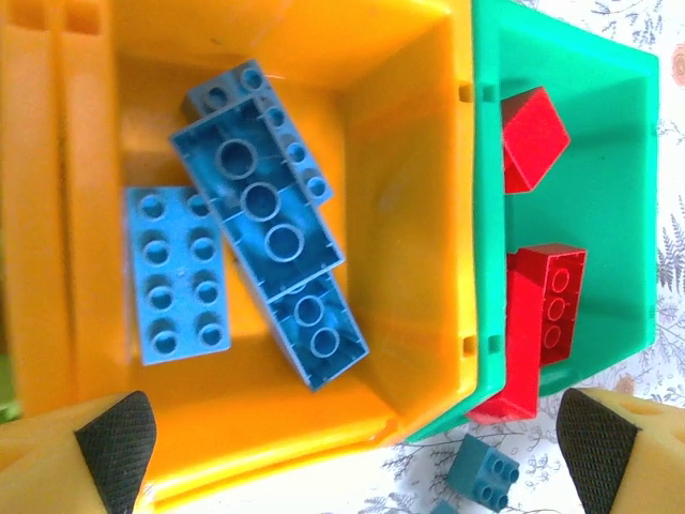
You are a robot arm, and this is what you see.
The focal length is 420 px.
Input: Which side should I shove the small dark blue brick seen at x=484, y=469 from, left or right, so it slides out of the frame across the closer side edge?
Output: Left
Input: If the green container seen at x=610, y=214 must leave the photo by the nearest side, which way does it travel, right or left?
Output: Right
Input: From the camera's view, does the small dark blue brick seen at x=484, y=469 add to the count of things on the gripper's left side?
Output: No
